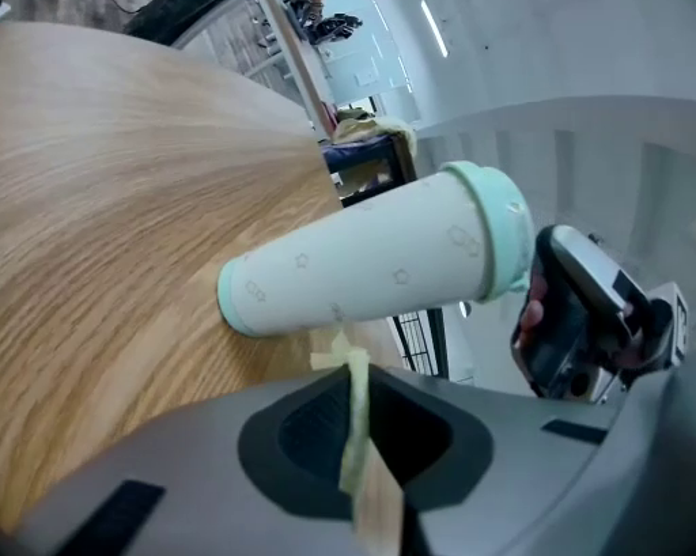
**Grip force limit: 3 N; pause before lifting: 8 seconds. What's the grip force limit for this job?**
3 N

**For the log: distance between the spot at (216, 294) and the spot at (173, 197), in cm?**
7.1 cm.

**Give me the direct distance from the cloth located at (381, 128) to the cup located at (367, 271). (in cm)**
69.8 cm.

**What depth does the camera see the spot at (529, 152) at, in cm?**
229.1 cm.

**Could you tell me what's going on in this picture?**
A tilted wide-angle view shows a white cup with a mint-green lid and base on a wood-grain table, with a hand holding a black and grey device at the right and a room in the background.

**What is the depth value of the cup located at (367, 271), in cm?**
9.9 cm.

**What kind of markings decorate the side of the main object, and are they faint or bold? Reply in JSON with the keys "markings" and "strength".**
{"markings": "small scattered outline drawings", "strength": "faint"}

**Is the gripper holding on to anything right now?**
No, it doesn't appear to be

